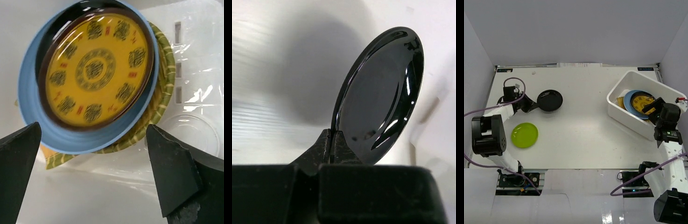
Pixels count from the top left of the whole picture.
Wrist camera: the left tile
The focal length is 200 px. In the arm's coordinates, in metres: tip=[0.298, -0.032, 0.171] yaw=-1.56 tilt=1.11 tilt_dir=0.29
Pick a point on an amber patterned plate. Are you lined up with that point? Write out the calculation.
Amber patterned plate: at (96, 69)
Going straight down, the gripper lands at: (122, 130)
Offset right in the image ≈ -0.036 m
Offset up in the image ≈ 0.072 m
Image right, in the arm's axes = (cos(yaw), sin(yaw)) = (cos(-1.56), sin(-1.56)) = (0.011, -1.000)
Image up, in the arm's axes = (-sin(yaw), cos(yaw)) = (1.000, 0.011)
Move = offset right · image right + offset up · image up = -0.036 · (0.011, -1.000) + 0.072 · (1.000, 0.011) = (0.072, 0.037) m
Target = tip + move = (0.298, -0.032) + (0.072, 0.037) = (0.370, 0.005) m
Length of the move = √(0.072² + 0.037²) = 0.081 m
Lined up (within 0.02 m)? 0.081 ≥ 0.02, so no
